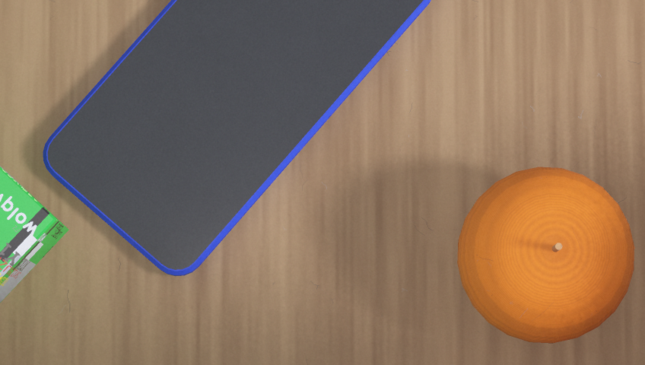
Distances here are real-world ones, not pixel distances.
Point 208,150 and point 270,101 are 3.0 cm apart.
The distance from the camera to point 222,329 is 81.8 cm.
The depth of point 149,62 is 82.1 cm.
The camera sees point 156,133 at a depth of 81.8 cm.
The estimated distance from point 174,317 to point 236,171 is 6.1 cm.
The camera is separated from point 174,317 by 81.8 cm.
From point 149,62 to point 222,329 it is 10.6 cm.
